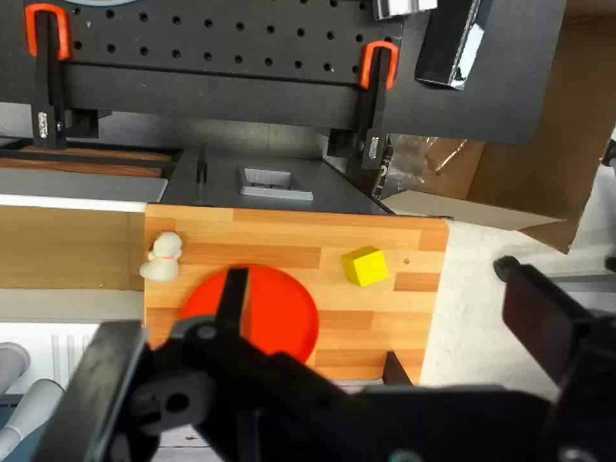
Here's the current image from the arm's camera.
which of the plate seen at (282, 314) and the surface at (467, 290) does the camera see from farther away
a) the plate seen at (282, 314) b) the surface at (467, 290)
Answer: b) the surface at (467, 290)
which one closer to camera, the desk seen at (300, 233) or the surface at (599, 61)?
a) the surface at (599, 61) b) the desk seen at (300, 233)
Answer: b) the desk seen at (300, 233)
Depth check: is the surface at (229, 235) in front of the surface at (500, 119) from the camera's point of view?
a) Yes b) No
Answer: b) No
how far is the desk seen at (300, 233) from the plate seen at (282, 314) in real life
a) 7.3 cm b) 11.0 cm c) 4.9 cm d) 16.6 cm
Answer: b) 11.0 cm
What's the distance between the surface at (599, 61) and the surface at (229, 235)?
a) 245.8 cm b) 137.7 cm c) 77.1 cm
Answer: c) 77.1 cm
